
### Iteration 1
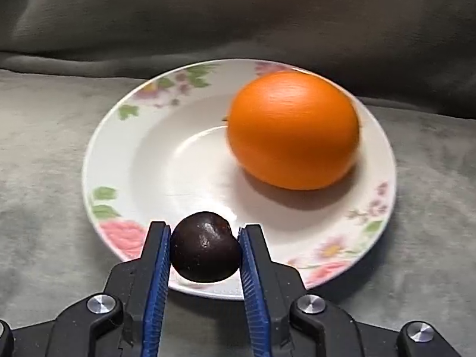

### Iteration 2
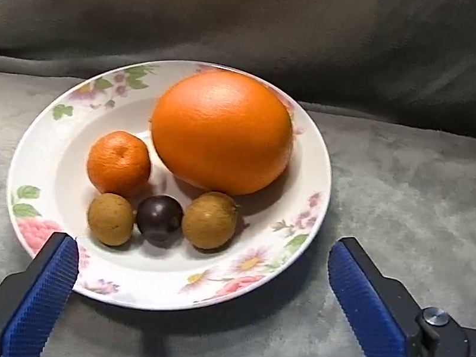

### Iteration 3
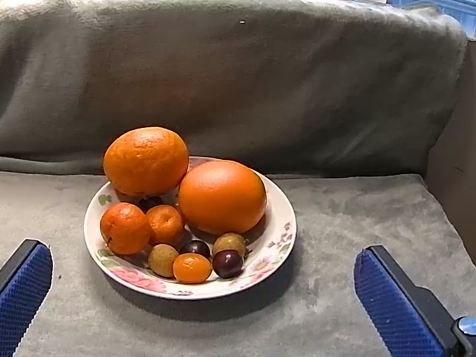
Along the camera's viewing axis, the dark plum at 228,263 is 0.260 metres out.
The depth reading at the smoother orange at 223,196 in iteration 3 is 0.291 metres.
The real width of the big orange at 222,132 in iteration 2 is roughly 0.076 metres.
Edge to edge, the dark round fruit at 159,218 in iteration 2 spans 0.023 metres.
